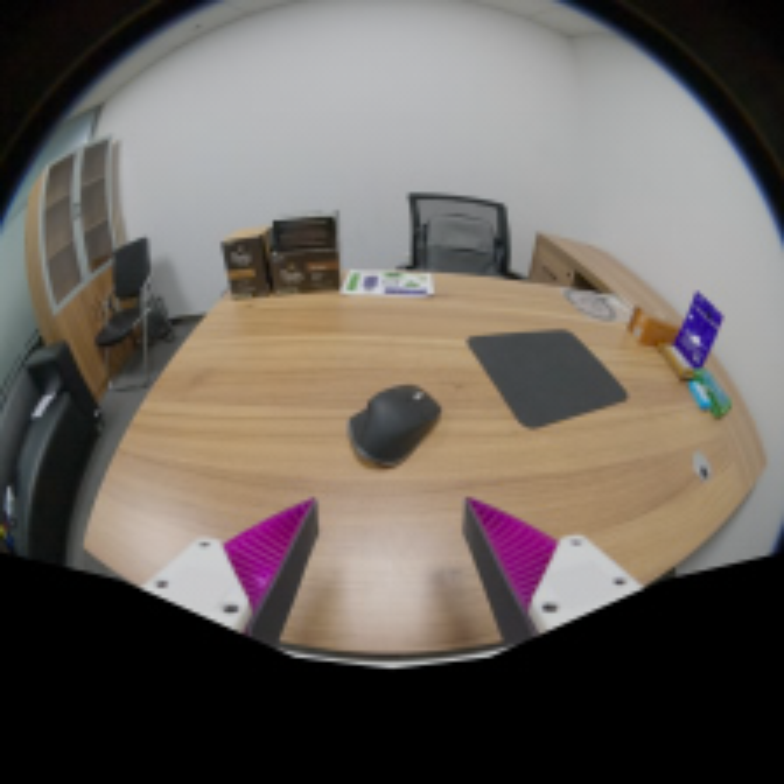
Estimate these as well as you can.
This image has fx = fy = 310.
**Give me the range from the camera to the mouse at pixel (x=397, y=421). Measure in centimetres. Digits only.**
32.1

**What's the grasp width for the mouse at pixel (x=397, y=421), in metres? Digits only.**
0.069

